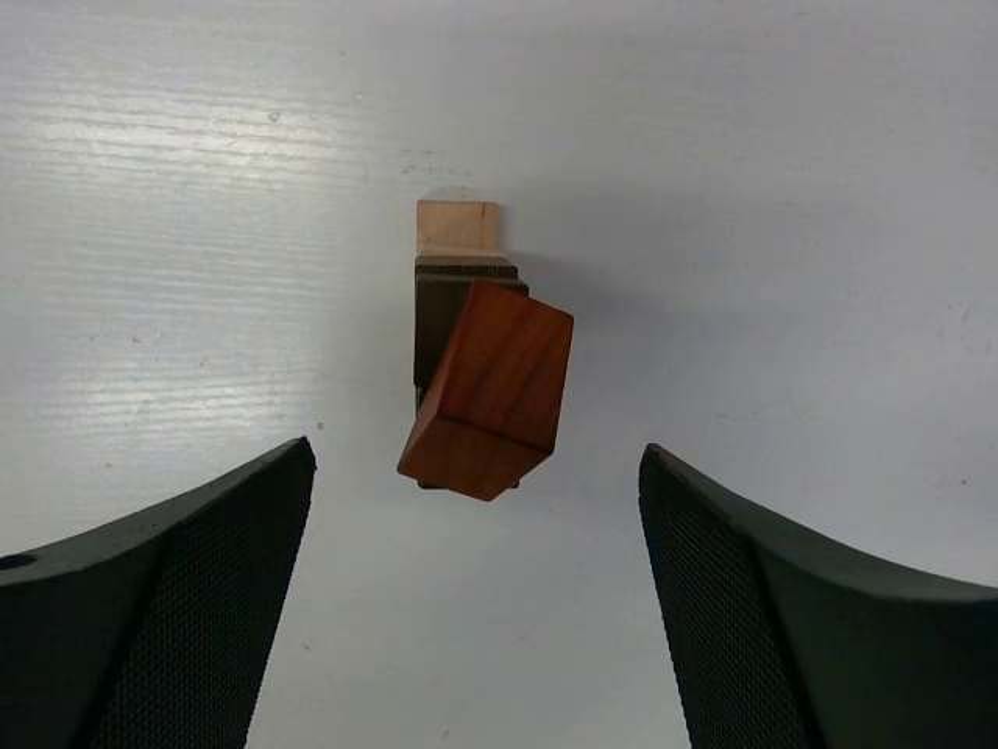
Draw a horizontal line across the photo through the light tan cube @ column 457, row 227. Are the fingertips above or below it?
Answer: Below.
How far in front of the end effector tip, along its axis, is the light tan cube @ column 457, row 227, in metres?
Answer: 0.105
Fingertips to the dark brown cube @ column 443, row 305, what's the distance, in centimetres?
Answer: 4.0
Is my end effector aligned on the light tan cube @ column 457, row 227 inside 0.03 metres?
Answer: Yes.
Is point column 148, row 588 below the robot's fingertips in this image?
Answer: Yes.
